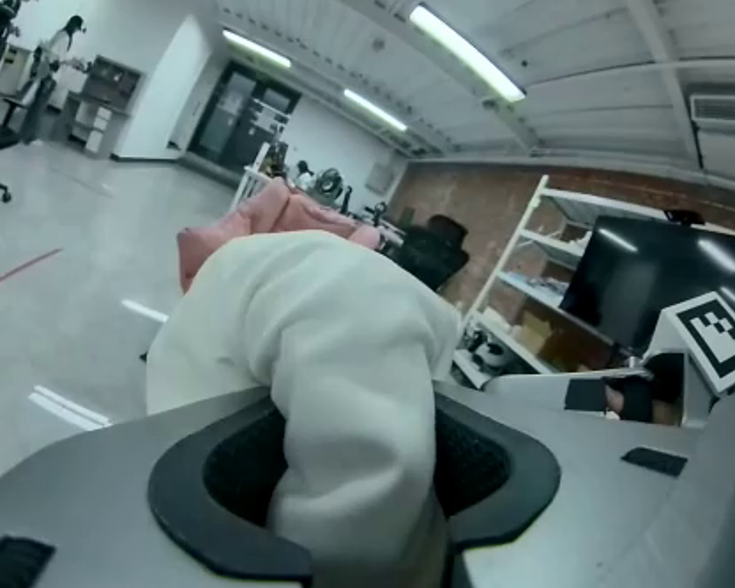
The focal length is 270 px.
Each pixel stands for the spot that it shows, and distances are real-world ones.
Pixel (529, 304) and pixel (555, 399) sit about 2.85 m from each other.
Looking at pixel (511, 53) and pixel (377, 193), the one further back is pixel (377, 193).
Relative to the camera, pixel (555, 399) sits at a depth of 0.14 m.
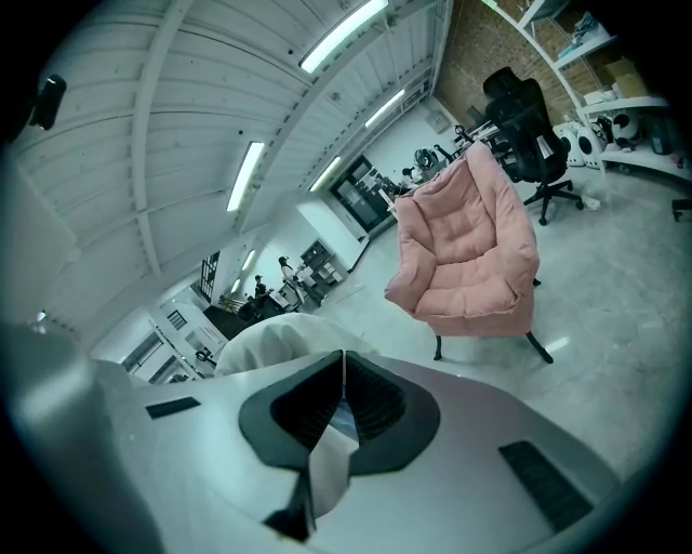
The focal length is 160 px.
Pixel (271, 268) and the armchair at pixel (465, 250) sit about 5.56 m from each other.
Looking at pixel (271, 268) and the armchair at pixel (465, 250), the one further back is pixel (271, 268).
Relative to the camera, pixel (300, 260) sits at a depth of 4.84 m.
